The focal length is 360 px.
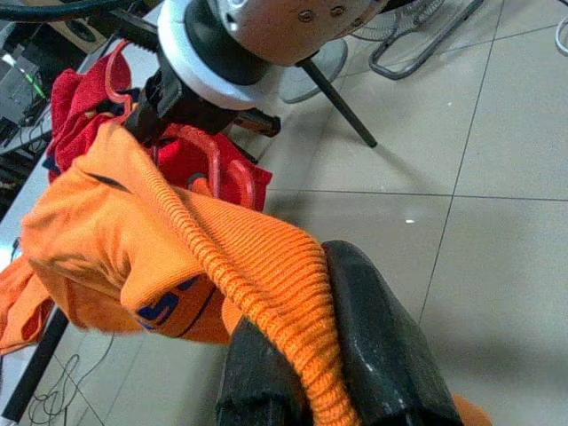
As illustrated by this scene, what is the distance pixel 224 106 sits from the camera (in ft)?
0.639

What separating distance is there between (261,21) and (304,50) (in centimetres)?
2.6

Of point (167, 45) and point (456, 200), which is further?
point (456, 200)

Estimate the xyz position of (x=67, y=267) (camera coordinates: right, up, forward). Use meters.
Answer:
(-0.163, -0.040, 0.268)

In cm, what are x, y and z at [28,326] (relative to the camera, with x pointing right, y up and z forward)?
(-33.3, -14.5, 46.6)

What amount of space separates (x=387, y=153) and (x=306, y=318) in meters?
1.159

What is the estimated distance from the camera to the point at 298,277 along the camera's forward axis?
0.222 ft

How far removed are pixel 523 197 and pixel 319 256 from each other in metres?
0.962

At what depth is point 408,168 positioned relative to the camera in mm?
1078

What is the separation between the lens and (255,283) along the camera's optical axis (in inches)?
2.65

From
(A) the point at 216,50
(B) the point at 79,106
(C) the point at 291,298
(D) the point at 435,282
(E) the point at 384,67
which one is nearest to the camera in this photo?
(C) the point at 291,298

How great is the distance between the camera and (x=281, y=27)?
0.485 feet

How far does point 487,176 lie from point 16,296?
1020mm

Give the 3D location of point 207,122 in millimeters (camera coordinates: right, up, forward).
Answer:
(-46, 54, 211)

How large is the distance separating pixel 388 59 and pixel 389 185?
0.571 metres

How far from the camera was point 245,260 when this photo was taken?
74 millimetres

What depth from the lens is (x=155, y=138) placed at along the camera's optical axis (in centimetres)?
24.0

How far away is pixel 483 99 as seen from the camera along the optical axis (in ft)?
3.339

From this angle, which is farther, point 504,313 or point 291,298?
point 504,313

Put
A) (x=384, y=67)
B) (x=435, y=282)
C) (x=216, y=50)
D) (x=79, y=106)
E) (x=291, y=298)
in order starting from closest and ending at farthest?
(x=291, y=298), (x=216, y=50), (x=79, y=106), (x=435, y=282), (x=384, y=67)

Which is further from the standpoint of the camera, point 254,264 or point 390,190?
point 390,190

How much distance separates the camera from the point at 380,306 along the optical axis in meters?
0.062

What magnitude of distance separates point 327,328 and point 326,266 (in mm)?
14
